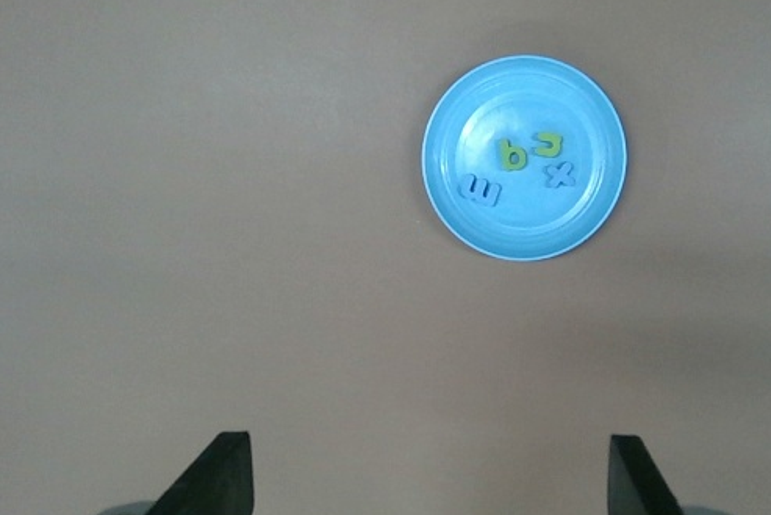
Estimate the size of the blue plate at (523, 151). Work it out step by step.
Physical size ≈ 19.9 cm
Opposite edges: (452, 230), (597, 85)
Size in pixels = √((597 − 452)² + (230 − 85)²) = 205 px
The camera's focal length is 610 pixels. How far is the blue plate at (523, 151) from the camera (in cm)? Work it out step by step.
Depth = focal length × physical size / size in pixels = 610 × 19.9 / 205 = 59.2 cm
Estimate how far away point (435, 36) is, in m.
0.606
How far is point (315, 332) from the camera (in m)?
0.655
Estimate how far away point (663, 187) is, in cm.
61.1
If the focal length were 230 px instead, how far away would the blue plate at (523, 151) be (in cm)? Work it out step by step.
Depth = focal length × physical size / size in pixels = 230 × 19.9 / 205 = 22.3 cm
